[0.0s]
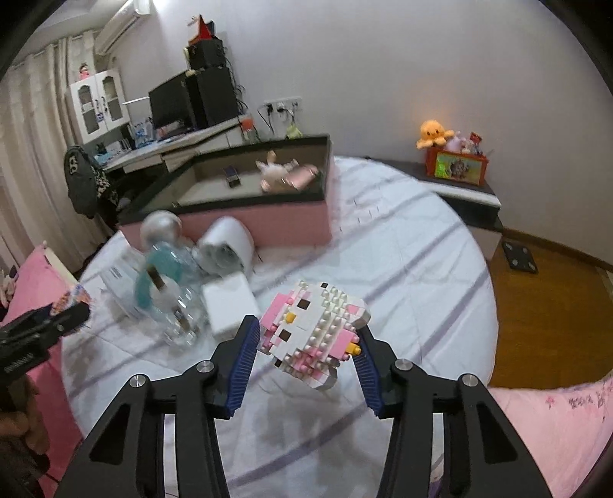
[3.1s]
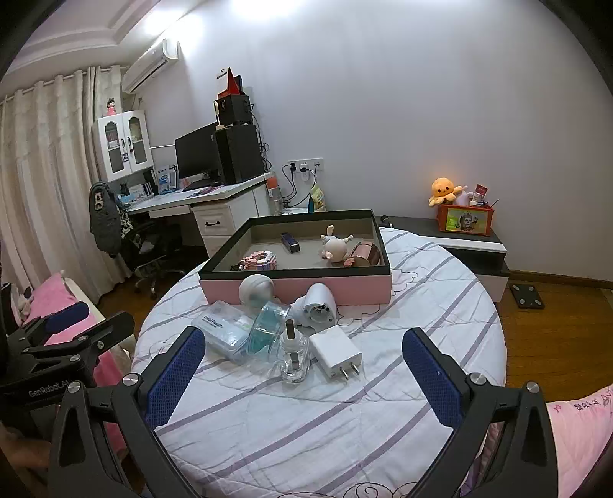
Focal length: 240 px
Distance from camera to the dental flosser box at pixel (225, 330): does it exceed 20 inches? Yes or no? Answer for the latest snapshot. No.
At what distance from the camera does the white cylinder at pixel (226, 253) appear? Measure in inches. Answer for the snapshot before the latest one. 8.3
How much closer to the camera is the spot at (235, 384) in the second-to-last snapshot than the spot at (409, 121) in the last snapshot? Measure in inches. 40.1
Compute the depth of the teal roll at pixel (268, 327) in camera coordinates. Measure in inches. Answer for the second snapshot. 9.9
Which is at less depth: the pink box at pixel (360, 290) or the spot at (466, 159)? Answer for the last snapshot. pink box at pixel (360, 290)
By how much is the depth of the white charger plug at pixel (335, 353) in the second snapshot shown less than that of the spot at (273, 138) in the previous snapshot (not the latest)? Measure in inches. 45.6
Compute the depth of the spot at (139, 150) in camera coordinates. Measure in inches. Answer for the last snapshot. 72.4
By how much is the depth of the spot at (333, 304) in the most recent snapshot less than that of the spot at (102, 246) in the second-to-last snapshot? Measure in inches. 63.0
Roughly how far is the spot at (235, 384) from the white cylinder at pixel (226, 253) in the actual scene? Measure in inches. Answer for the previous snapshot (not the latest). 6.1
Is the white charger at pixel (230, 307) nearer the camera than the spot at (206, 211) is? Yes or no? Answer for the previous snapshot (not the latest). Yes.
